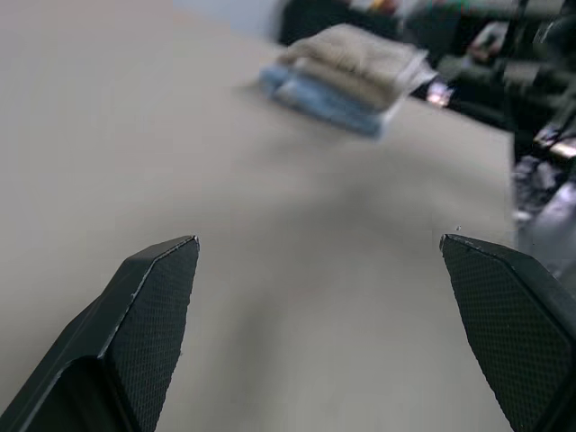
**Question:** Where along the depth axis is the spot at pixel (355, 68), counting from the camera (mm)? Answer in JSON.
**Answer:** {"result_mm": 392}

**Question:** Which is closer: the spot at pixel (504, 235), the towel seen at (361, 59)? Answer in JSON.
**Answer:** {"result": "spot at pixel (504, 235)"}

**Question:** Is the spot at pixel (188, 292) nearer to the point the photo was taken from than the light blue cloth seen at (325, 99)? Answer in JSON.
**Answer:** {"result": true}

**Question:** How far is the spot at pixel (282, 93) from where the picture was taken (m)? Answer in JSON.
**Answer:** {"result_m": 0.420}

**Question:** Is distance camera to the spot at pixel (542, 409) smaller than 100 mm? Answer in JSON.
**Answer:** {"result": true}

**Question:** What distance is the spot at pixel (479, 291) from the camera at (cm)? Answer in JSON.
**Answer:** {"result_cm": 8.2}

